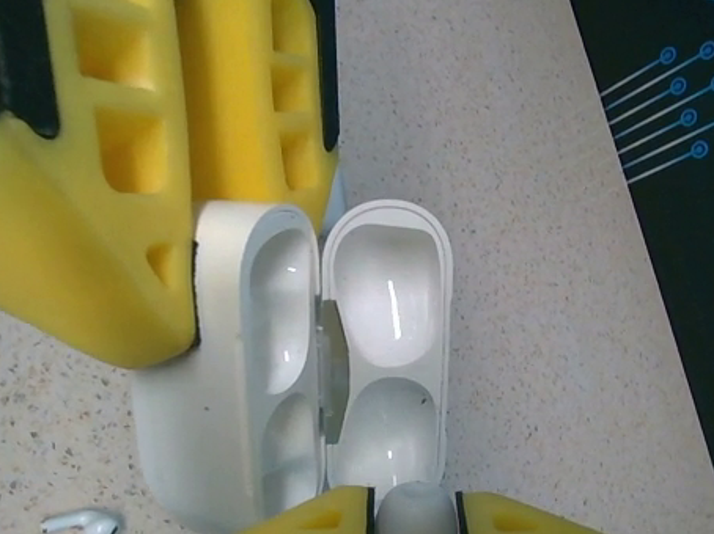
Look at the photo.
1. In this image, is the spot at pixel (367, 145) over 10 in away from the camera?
yes
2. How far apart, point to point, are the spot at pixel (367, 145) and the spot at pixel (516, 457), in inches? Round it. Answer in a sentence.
The direct distance between the spot at pixel (367, 145) and the spot at pixel (516, 457) works out to 11 in.
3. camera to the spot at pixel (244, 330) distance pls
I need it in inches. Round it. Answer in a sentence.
The range from the camera to the spot at pixel (244, 330) is 4 in.
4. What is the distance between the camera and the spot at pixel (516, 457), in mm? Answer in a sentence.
From the lens, the spot at pixel (516, 457) is about 462 mm away.
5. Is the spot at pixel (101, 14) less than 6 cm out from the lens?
no
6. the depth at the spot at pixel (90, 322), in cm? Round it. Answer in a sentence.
The distance from the camera to the spot at pixel (90, 322) is 9 cm.
